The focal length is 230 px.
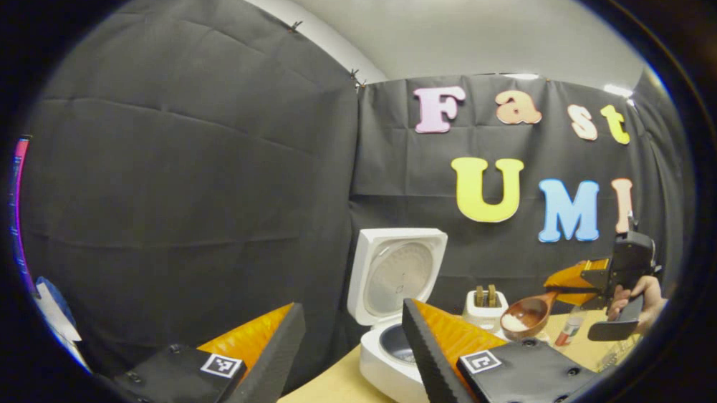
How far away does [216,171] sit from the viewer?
585 millimetres

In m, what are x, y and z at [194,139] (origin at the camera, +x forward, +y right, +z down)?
(0.505, -0.462, -0.201)

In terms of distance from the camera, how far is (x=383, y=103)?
1.274 meters

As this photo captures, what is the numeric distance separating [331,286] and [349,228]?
14.09 inches

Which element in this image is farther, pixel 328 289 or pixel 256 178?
pixel 328 289

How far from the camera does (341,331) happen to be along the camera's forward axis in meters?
1.054

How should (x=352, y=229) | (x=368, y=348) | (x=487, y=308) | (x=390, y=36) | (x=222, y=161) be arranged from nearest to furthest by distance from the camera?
(x=368, y=348) → (x=487, y=308) → (x=222, y=161) → (x=352, y=229) → (x=390, y=36)

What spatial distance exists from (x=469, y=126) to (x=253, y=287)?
1.244 metres

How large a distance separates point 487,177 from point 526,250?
0.419 m

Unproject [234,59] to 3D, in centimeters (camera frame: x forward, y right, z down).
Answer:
(57.4, -43.3, -57.7)

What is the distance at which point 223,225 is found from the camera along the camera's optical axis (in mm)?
608

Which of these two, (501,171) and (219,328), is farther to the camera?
(501,171)

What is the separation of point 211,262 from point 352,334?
2.905ft

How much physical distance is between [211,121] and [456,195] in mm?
1011

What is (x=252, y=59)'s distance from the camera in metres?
0.642

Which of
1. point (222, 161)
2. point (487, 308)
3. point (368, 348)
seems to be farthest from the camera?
point (222, 161)

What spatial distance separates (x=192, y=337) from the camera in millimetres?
441

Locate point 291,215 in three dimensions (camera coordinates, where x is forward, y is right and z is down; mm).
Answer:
(867, -263, 63)

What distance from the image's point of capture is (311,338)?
35.13 inches

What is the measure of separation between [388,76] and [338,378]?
375.3 centimetres

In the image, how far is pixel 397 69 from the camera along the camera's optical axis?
277.6cm

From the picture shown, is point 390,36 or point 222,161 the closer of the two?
point 222,161

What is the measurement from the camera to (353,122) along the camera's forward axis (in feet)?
4.161
